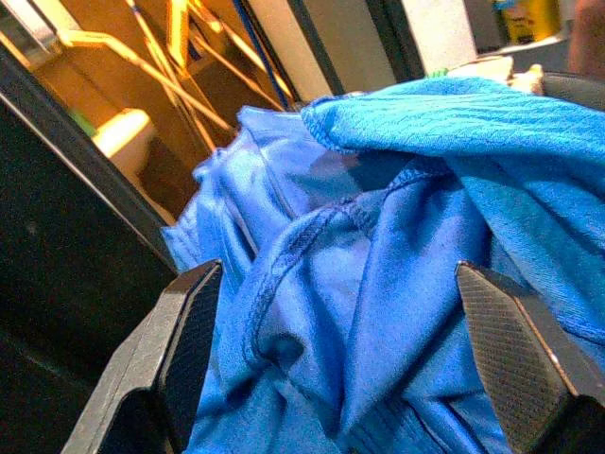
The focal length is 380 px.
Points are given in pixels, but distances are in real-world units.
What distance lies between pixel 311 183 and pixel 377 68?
752 millimetres

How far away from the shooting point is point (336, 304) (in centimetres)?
12.9

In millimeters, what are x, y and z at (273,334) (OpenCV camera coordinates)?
(-10, 36, 124)

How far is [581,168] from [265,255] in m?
0.101

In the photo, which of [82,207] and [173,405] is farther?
[82,207]

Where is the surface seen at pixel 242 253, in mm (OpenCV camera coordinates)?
(-29, 15, 178)

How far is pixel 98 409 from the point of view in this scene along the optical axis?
0.064m

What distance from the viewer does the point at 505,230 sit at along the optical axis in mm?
118

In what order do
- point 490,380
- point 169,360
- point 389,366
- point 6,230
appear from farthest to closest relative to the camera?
1. point 6,230
2. point 389,366
3. point 490,380
4. point 169,360

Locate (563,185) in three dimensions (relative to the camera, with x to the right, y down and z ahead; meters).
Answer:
(0.078, -0.011, 0.114)

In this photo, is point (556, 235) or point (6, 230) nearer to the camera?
point (556, 235)

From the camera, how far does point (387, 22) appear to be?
31.77 inches

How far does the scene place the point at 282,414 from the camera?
12.1 cm

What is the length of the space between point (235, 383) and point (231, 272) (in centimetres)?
5.1

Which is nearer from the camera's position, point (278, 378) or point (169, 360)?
point (169, 360)

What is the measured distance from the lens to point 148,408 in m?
0.070

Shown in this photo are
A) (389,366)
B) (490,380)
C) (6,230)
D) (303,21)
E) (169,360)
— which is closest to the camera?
(169,360)

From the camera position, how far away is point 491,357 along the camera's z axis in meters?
0.092

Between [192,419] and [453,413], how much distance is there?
76mm

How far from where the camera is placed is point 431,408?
0.112 meters

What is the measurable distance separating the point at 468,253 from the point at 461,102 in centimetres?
5.6

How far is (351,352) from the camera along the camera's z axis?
115mm
